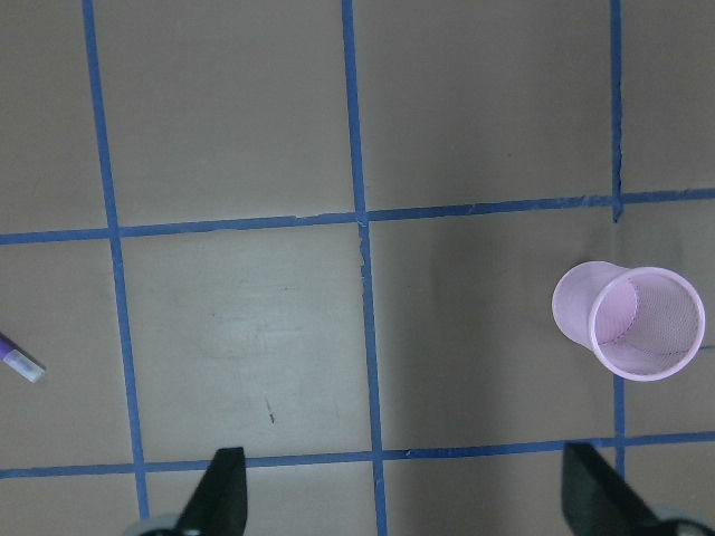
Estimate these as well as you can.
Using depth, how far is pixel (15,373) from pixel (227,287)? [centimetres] approximately 23.2 cm
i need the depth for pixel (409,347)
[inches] approximately 19.9 in
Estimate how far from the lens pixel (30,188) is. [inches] approximately 19.5 in
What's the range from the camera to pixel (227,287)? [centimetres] approximately 50.3 cm
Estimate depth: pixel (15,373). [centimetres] approximately 51.5 cm
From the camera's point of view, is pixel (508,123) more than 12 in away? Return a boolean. true
